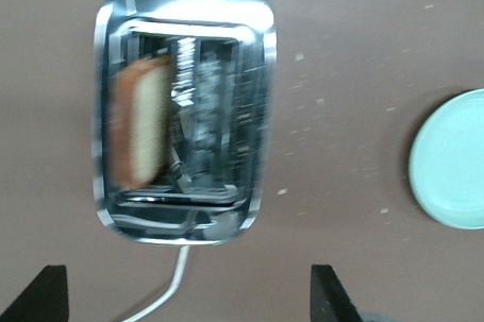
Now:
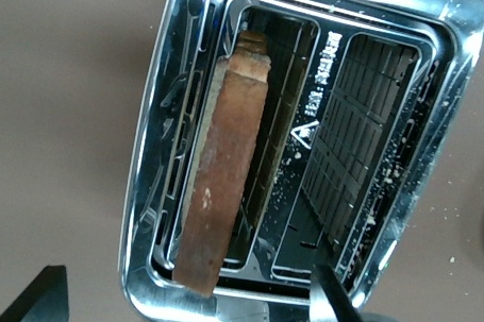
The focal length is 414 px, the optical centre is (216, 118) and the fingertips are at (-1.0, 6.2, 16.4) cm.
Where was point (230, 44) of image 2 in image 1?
[135, 56]
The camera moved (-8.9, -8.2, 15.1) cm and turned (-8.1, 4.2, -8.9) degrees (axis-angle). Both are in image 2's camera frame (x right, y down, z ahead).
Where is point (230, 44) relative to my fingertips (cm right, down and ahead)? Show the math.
Match in image 1: (135, 56)
Lens distortion: small
Without the rotation = (135, 56) rotated by (8.1, -4.2, 8.9) degrees = (116, -22)
Parallax in x = 116 - 230 = -114 px
Pixels from centre = 116 - 216 = -100 px
Depth = (focal length * move right - pixels from centre * move ahead) / parallax = (414 * (-8.9) - (-100) * 15.1) / (-114) = (-3684.6 - (-1510)) / (-114) = -2174.6 / (-114) = 19.1 cm
Right of the camera = (x - centre x) * depth / focal length = (230 - 216) * 19.1 / 414 = 0.6 cm
Down from the camera = (y - centre y) * depth / focal length = (44 - 118) * 19.1 / 414 = -3.4 cm
From the fingertips = (right, down, depth) - fingertips = (0.6, -3.4, 19.1) - (-1.0, 6.2, 16.4) = (1.6, -9.6, 2.7) cm
Would closing now pinch that exact spot? no
